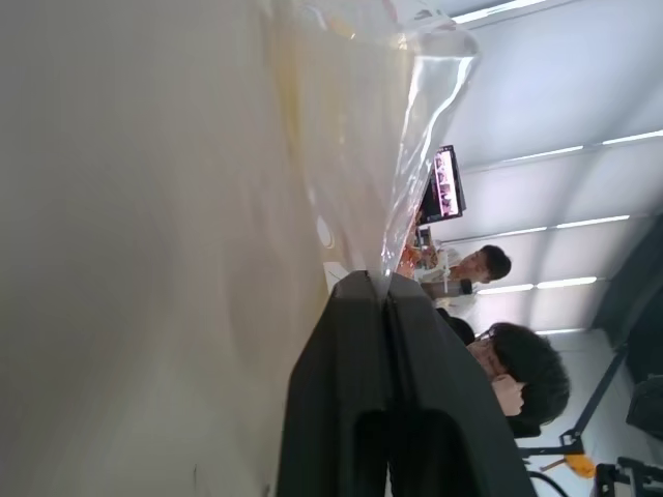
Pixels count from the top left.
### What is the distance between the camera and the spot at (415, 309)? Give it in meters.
Close to 0.076 meters.

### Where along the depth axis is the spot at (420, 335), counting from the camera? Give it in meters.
Estimated at 0.070 meters.

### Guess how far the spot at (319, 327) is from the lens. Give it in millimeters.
Somewhere near 75 millimeters.

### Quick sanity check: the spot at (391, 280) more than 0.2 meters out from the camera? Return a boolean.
false

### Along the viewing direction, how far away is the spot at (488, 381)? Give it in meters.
Somewhere near 0.066 meters.

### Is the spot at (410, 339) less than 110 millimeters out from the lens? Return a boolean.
true

